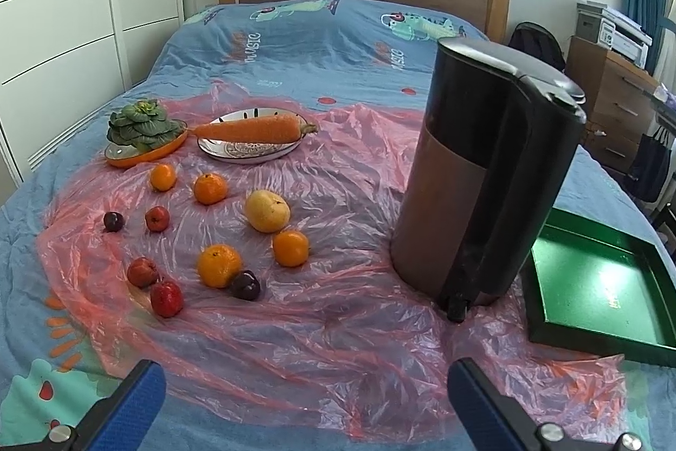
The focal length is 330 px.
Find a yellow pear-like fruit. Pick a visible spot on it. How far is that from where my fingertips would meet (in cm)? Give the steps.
Where the fingertips would meet: at (310, 355), depth: about 12.9 cm
Yellow pear-like fruit: at (266, 211), depth: about 37.0 cm
Ahead = object depth - fingertip depth = 37.0 - 12.9 = 24.1 cm
Right of the fingertips: about -4.7 cm
Down from the fingertips: about -9.4 cm
Straight-line distance = sqrt(ahead^2 + right^2 + down^2) = sqrt(24.1^2 + (-4.7)^2 + (-9.4)^2) = 26.3 cm
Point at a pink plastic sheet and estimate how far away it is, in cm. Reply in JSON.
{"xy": [339, 346], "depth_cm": 27.9}
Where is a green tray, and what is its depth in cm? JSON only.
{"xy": [577, 263], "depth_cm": 34.3}
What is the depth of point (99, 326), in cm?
29.0
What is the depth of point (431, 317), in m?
0.29
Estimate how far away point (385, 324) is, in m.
0.29
